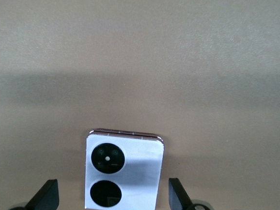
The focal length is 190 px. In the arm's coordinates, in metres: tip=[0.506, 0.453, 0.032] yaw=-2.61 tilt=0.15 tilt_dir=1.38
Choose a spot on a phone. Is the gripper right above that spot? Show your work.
Phone: pixel (123, 173)
Spot straight below the gripper: (115, 173)
Gap right in the image: about 0.007 m
Gap up in the image: about 0.000 m
Image right, in the arm's axes = (cos(yaw), sin(yaw)) = (cos(-2.61), sin(-2.61)) = (-0.862, -0.507)
Image up, in the arm's axes = (-sin(yaw), cos(yaw)) = (0.507, -0.862)
Move = gap right * image right + gap up * image up = 0.007 * (-0.862, -0.507) + 0.000 * (0.507, -0.862) = (-0.006, -0.004) m
New position = tip + move = (0.506, 0.453) + (-0.006, -0.004) = (0.500, 0.449) m
Length of the move = sqrt((-0.006)^2 + (-0.004)^2) = 0.007 m
Lined up (within 0.02 m)? 0.007 < 0.02, so yes
